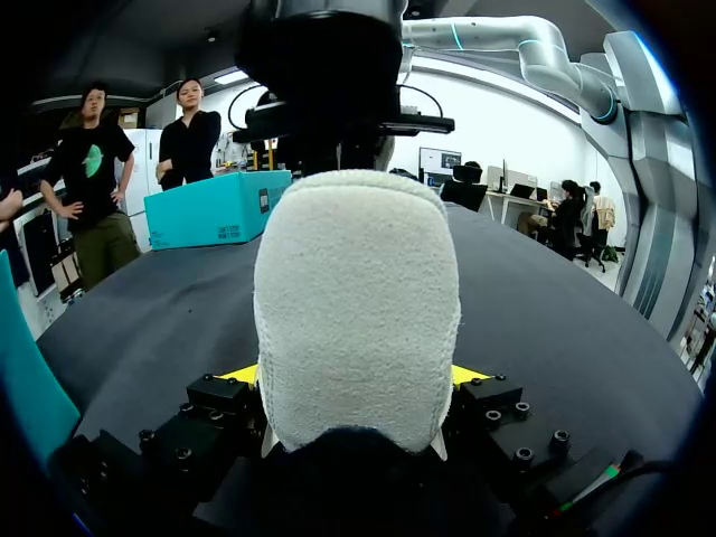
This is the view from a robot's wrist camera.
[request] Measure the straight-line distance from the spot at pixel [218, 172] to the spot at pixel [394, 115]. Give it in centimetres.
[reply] around 376.2 cm
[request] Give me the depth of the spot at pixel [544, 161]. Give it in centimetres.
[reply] around 257.7 cm
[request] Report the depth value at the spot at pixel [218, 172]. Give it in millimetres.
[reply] around 2889 mm
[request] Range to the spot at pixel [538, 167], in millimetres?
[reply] around 2636 mm
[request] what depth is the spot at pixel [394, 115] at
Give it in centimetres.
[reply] around 10.9 cm
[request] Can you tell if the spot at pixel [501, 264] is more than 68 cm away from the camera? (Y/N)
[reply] N
